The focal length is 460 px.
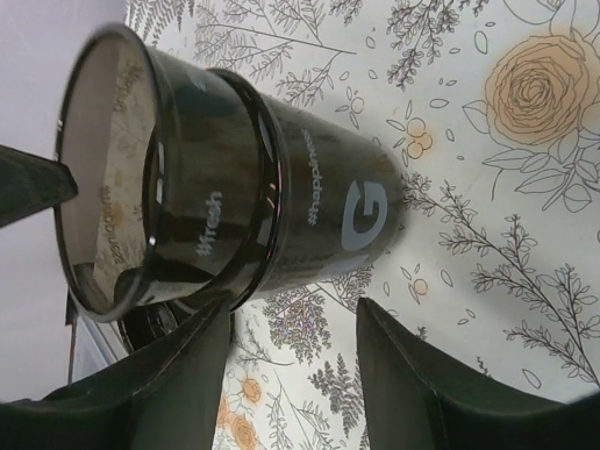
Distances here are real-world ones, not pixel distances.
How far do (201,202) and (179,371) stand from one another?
43 mm

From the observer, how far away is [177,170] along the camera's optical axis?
0.107 metres

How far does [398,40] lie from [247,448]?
28.2 cm

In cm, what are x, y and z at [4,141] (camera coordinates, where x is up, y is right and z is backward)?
(8.0, -28.3, -43.6)

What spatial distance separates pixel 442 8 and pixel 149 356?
0.181 metres

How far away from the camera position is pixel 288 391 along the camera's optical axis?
28.4 centimetres

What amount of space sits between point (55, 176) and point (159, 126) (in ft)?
0.267

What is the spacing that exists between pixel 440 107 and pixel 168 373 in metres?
0.163

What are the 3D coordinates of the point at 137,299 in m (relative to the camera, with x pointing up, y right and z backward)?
(-0.020, -0.043, -0.120)

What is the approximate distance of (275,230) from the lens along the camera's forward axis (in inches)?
5.29

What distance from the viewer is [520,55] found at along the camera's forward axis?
17.4 cm

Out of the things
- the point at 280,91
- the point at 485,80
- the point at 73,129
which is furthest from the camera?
the point at 280,91

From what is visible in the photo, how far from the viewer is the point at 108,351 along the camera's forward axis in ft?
1.692

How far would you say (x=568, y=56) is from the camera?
0.534 ft

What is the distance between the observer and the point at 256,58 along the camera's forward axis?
0.942 feet

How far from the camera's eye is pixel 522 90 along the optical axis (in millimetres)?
174

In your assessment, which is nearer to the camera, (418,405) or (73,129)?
(418,405)

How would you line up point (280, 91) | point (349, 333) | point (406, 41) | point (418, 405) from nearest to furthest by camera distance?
point (418, 405)
point (406, 41)
point (349, 333)
point (280, 91)

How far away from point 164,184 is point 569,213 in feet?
0.461

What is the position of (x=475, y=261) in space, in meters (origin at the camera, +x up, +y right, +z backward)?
(-0.015, 0.073, -0.191)

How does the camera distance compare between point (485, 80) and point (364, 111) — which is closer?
point (485, 80)

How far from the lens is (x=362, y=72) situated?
0.228 m

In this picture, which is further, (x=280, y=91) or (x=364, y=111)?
(x=280, y=91)
